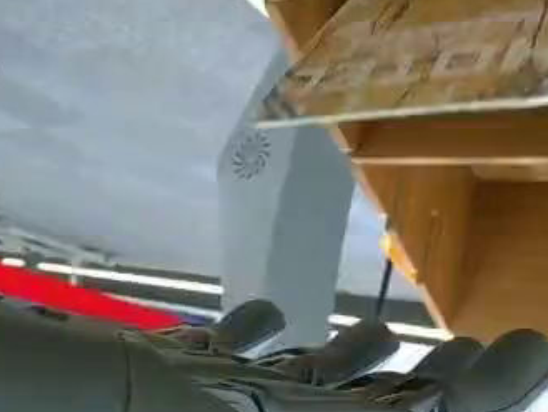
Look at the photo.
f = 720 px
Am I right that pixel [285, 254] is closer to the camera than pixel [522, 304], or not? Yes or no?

no

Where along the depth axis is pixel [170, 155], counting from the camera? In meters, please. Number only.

3.39

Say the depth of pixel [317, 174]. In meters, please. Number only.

1.38

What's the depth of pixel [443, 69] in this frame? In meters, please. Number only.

0.10

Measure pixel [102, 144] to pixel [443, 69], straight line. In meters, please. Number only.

3.50

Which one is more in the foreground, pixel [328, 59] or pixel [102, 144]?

pixel [328, 59]

